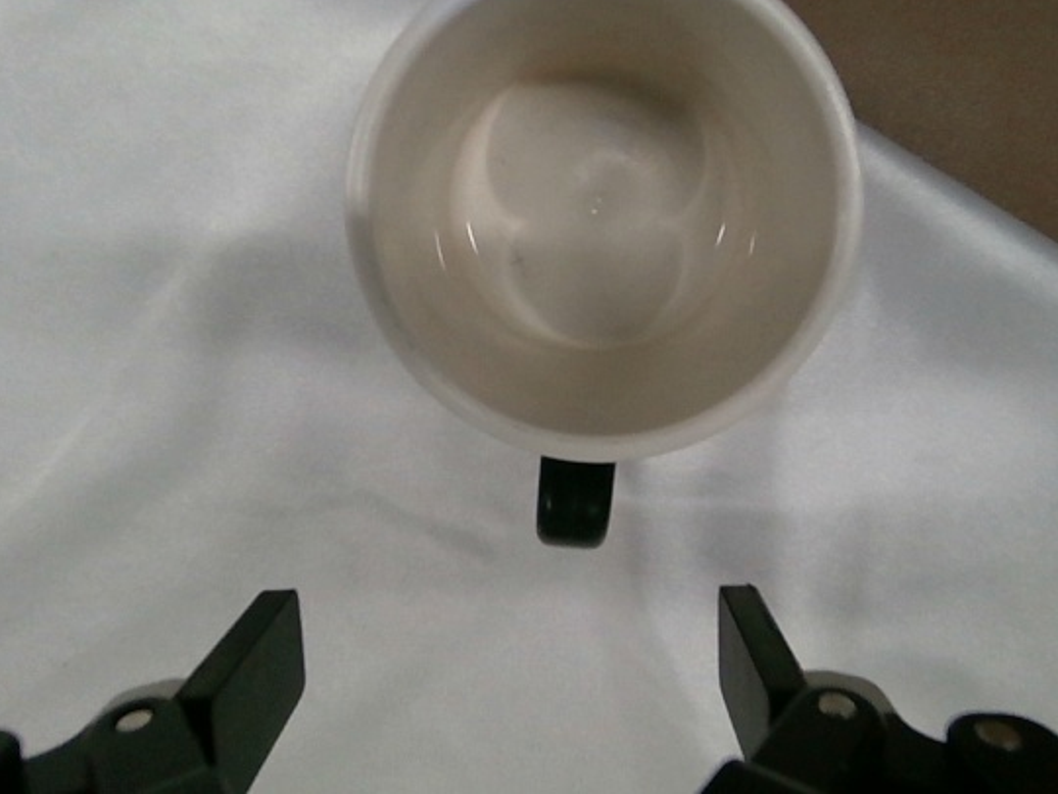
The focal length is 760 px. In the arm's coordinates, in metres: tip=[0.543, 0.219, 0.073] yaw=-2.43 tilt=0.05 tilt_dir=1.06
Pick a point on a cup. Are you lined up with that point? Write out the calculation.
Cup: pixel (606, 177)
Going straight down, the gripper lands at: (533, 494)
Offset right in the image ≈ 0.022 m
Offset up in the image ≈ 0.095 m
Image right, in the arm's axes = (cos(yaw), sin(yaw)) = (cos(-2.43), sin(-2.43)) = (-0.757, -0.653)
Image up, in the arm's axes = (-sin(yaw), cos(yaw)) = (0.653, -0.757)
Move = offset right * image right + offset up * image up = 0.022 * (-0.757, -0.653) + 0.095 * (0.653, -0.757) = (0.045, -0.086) m
New position = tip + move = (0.543, 0.219) + (0.045, -0.086) = (0.588, 0.133) m
Length of the move = sqrt(0.045^2 + (-0.086)^2) = 0.097 m
Lined up (within 0.02 m)? 0.097 >= 0.02, so no
